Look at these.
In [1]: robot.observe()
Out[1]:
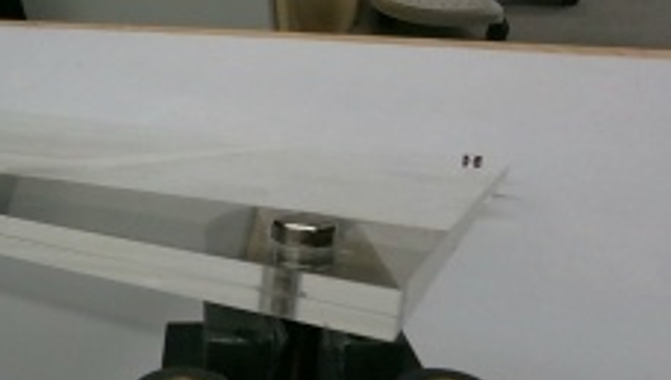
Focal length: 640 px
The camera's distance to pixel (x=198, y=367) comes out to 3.1 inches.
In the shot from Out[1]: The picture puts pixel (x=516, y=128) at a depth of 13.7 inches.
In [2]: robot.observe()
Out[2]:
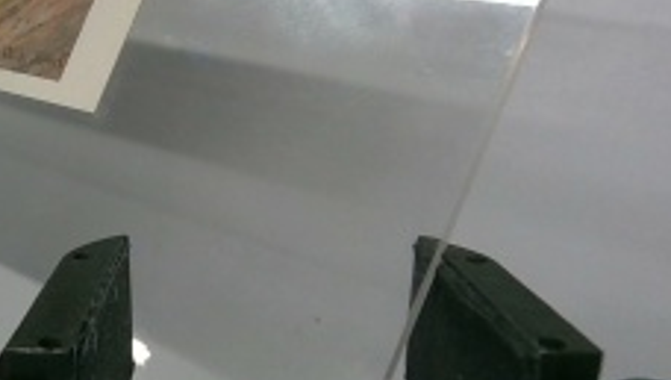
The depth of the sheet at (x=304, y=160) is 8.0 inches.
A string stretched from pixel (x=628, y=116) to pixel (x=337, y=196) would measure 3.5 inches.
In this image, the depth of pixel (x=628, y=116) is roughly 8.3 inches.
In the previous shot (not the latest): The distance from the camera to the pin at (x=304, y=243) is 3.3 inches.
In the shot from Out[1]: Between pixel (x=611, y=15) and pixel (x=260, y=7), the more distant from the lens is pixel (x=611, y=15).
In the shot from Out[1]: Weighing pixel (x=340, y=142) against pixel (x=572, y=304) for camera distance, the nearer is pixel (x=572, y=304).
